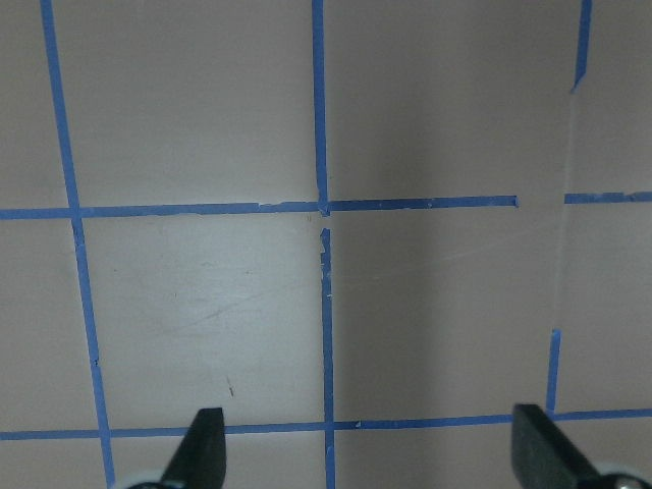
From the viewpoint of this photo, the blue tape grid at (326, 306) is 481 millimeters away.
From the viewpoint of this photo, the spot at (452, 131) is 447 millimeters away.
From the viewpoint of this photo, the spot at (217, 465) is 137 millimeters away.
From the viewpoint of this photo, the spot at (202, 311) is 478 millimeters away.
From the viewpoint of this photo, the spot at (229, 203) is 455 millimeters away.
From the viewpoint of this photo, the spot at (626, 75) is 440 millimeters away.
